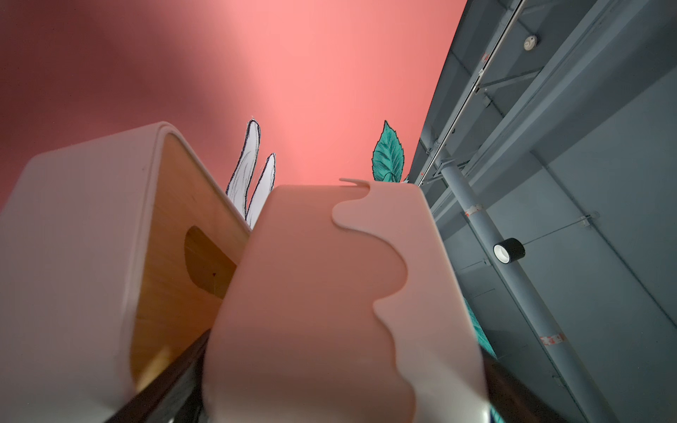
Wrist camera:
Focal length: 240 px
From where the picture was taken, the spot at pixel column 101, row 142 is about 11.9 centimeters away.
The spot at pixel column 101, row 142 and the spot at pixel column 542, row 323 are 256.1 centimeters apart.
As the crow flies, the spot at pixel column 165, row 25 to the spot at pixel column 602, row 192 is 288.9 centimeters.
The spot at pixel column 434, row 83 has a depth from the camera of 51.3 centimeters.
